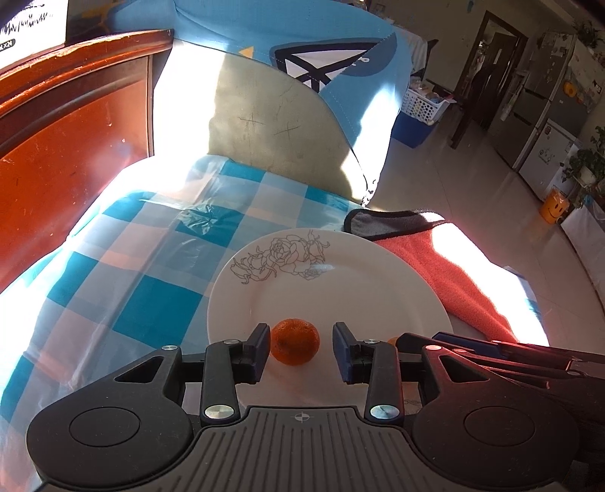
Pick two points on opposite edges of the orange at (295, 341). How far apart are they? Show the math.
Real span: about 3.2 cm
Edge pixels: (295, 318), (295, 365)
Span in pixels = 365 - 318 = 47 px
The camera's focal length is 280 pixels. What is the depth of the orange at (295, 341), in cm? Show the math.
Distance from the camera = focal length * real span / span in pixels = 280 * 3.2 / 47 = 19.1 cm
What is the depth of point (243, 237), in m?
0.27
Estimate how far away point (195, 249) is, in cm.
24.1
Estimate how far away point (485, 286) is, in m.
0.26
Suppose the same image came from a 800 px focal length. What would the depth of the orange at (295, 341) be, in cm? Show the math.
Distance from the camera = focal length * real span / span in pixels = 800 * 3.2 / 47 = 54.5 cm
